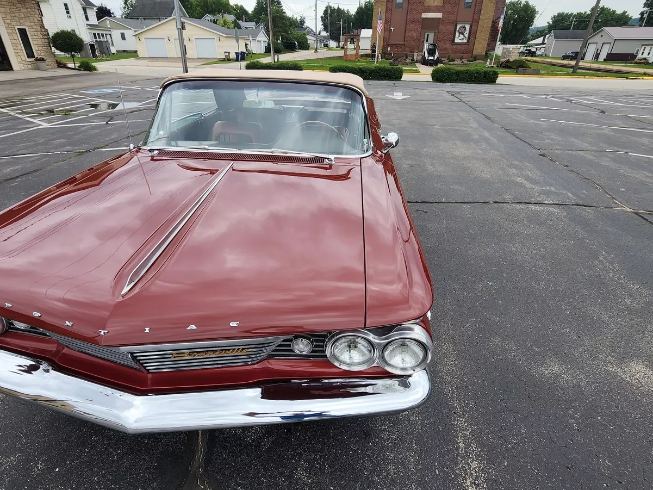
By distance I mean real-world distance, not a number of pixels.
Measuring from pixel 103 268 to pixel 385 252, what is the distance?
4.02 feet

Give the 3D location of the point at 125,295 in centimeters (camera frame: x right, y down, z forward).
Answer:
(-78, 19, 135)

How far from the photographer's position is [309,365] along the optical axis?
149 cm

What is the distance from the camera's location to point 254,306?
135 centimetres

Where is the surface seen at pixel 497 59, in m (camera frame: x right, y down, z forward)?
(17.09, -18.59, 36.38)

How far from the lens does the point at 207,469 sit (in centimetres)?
169

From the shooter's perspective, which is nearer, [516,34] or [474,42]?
[474,42]

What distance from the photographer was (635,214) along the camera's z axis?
15.2 feet

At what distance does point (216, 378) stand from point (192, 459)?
0.61 m

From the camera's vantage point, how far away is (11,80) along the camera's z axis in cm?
1804

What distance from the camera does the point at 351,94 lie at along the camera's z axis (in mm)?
2950

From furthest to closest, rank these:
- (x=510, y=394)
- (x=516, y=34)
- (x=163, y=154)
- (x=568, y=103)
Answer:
(x=516, y=34)
(x=568, y=103)
(x=163, y=154)
(x=510, y=394)

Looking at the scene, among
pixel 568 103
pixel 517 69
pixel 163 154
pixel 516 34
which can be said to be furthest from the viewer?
pixel 516 34

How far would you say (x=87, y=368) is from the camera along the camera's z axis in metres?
1.45

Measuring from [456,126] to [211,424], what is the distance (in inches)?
383

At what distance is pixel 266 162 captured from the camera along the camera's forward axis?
245 cm

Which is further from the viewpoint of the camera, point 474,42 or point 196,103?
point 474,42

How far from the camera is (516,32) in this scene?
69.6m

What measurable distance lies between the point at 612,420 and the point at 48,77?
27.3 m

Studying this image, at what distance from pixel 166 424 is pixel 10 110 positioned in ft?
45.4

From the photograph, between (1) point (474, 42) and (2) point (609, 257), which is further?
(1) point (474, 42)

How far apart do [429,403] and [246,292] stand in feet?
4.61

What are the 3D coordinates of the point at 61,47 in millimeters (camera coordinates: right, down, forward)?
(-22522, -16736, 29334)
